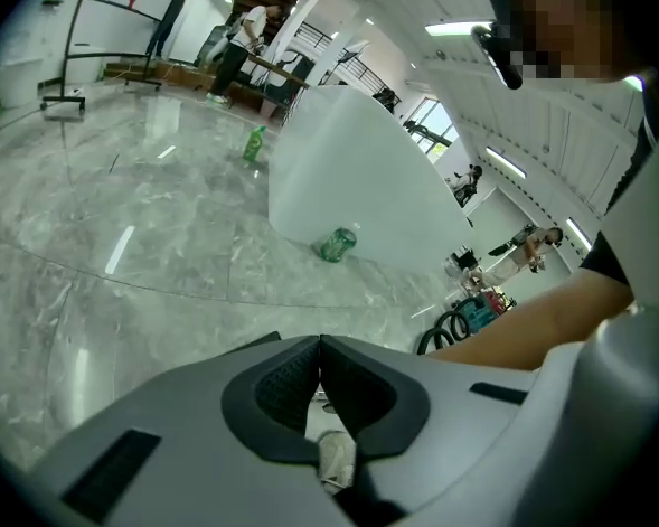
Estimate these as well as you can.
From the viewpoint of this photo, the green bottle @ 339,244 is 699 mm away.
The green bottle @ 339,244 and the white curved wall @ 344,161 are 323 mm apart.
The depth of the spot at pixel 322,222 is 682 mm.
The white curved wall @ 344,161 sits 502 mm from the camera.
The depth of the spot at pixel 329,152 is 475 mm.
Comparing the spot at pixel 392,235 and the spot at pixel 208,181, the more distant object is the spot at pixel 392,235.
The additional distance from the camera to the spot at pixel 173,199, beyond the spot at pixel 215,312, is 81 mm.
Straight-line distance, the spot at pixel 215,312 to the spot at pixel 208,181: 604 mm.
